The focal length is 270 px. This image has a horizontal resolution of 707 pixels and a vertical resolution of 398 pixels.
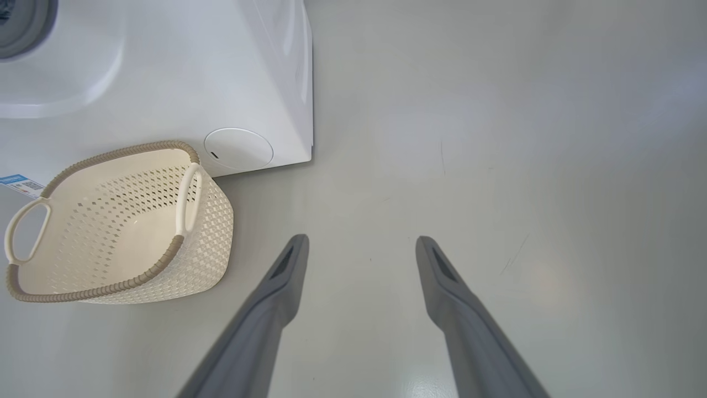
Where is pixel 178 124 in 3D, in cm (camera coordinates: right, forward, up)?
(-25.4, 38.8, 10.6)

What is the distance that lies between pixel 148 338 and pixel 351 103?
1.796 ft

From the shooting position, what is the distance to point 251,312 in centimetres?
6.1

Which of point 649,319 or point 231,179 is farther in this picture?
point 231,179

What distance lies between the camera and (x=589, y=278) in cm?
35.2

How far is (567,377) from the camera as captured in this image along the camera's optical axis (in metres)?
0.309

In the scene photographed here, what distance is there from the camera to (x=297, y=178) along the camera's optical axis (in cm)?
50.2

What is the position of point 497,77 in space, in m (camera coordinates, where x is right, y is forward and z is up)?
(0.291, 0.543, 0.244)

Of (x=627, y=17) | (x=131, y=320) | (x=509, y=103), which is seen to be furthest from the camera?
(x=627, y=17)

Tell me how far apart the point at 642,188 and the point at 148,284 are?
0.696m

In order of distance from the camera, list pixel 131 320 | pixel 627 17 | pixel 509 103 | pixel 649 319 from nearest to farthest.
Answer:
pixel 649 319 < pixel 131 320 < pixel 509 103 < pixel 627 17

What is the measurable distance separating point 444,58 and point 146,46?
54.1cm

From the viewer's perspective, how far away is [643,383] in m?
0.292

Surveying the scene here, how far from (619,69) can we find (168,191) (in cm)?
88.8

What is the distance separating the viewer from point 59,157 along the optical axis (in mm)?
420

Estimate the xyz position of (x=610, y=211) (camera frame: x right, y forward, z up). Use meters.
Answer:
(0.376, 0.387, -0.020)

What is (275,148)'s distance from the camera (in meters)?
0.456

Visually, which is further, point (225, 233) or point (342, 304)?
point (225, 233)

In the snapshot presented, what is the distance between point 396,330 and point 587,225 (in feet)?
1.026

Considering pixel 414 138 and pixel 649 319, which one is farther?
pixel 414 138

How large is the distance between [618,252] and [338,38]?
0.704m

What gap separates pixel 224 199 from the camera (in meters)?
0.444

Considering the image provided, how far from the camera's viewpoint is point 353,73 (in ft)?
2.012
